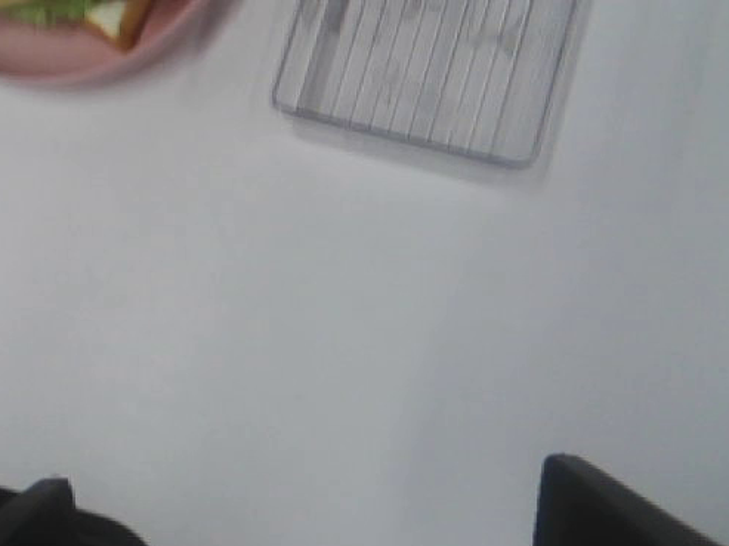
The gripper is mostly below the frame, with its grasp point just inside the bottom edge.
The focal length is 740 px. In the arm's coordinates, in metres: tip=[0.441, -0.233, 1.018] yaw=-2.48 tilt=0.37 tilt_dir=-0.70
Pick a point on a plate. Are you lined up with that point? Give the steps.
Plate: at (53, 55)
Going straight down, the gripper lands at: (322, 384)
Error right in the picture ≈ -0.148 m
Error up in the picture ≈ 0.179 m
Picture right, in the arm's axes = (cos(yaw), sin(yaw)) = (cos(-2.48), sin(-2.48)) = (-0.789, -0.614)
Picture up, in the arm's axes = (-sin(yaw), cos(yaw)) = (0.614, -0.789)
Move = error right · picture right + error up · picture up = -0.148 · (-0.789, -0.614) + 0.179 · (0.614, -0.789) = (0.227, -0.050) m
Target = tip + move = (0.441, -0.233) + (0.227, -0.050) = (0.668, -0.283) m
Distance to move = √(0.227² + (-0.050)²) = 0.232 m
Lined up (within 0.02 m)? 0.232 ≥ 0.02, so no
